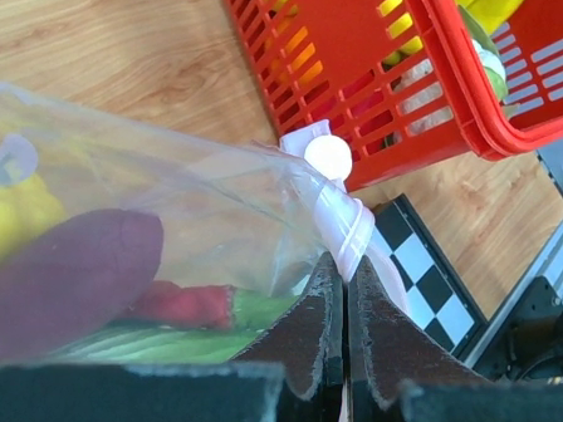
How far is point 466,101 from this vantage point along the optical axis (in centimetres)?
29.3

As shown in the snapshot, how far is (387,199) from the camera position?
0.543 m

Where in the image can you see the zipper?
(352,230)

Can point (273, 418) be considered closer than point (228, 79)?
Yes

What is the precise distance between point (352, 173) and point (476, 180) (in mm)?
274

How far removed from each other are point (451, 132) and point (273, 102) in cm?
20.4

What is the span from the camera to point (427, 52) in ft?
0.996

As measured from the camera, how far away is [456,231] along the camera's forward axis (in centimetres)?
58.4

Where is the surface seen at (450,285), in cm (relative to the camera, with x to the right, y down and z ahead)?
(16.3, 7.2, 50.8)

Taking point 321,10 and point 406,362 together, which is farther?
point 321,10

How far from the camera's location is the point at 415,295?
0.484m

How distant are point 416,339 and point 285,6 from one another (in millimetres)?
373

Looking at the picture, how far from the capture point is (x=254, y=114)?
0.501 meters

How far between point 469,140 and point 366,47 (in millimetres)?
102

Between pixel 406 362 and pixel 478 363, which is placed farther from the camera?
pixel 478 363

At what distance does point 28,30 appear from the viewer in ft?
1.398

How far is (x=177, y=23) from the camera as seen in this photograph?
19.23 inches

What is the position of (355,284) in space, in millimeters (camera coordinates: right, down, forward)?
(16, 16, 117)
